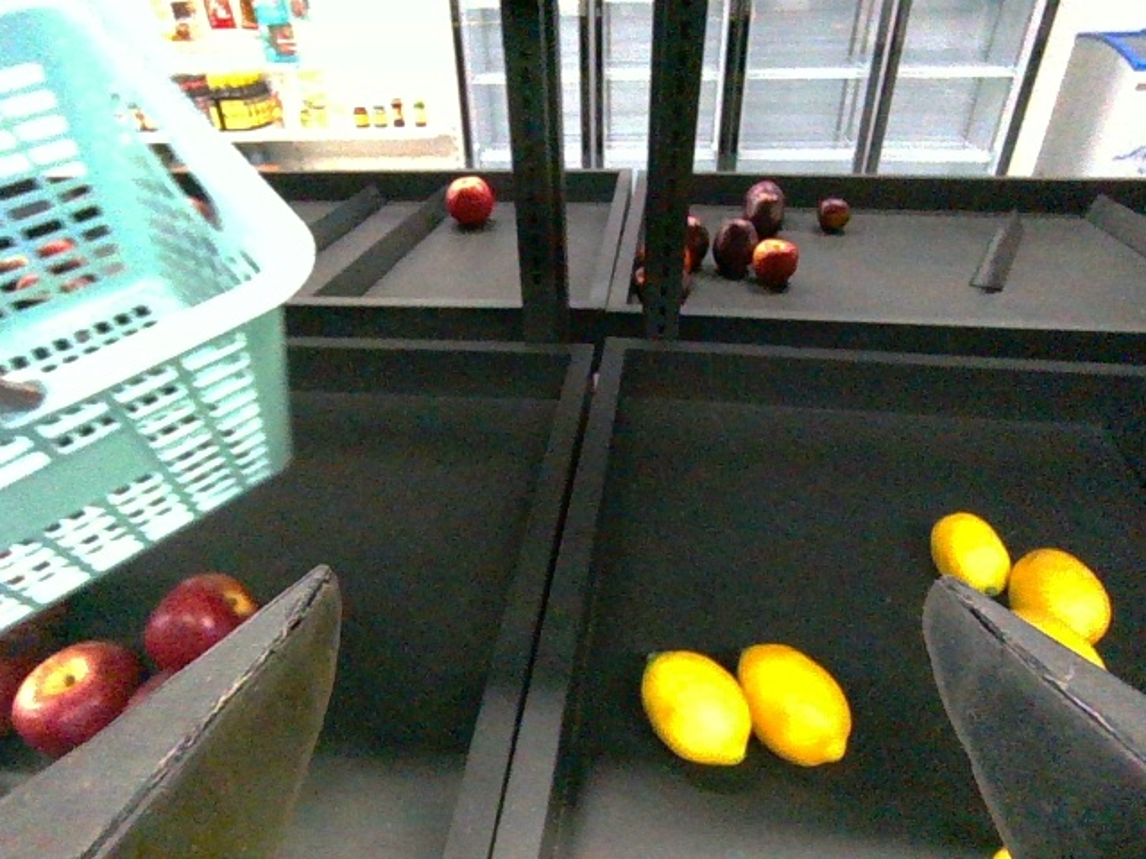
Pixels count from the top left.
If the red fruit at (x=471, y=197) were nudged slightly to the right from the camera's view, would the red fruit at (x=471, y=197) and the lemon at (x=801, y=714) end up closer together or further apart? -> Closer together.
If a sensor reports each object's distance from the lens in meters, which reading would be lower, the red fruit at (x=471, y=197) or the lemon? -> The lemon.
If a push sent the lemon sliding toward the red fruit at (x=471, y=197), which direction would it head from the camera's viewpoint, right or left? -> Left.
Turning the image 90 degrees clockwise, in which half would the basket at (x=176, y=374) land, bottom or top? -> Top.
In a horizontally flipped, selfie-style version of this photo, is the basket at (x=176, y=374) on the right or left? -> Right.
First claim: the red fruit at (x=471, y=197) is nearer the camera than the lemon. Second claim: the lemon is nearer the camera than the red fruit at (x=471, y=197). Which is true, the first claim or the second claim? -> The second claim.
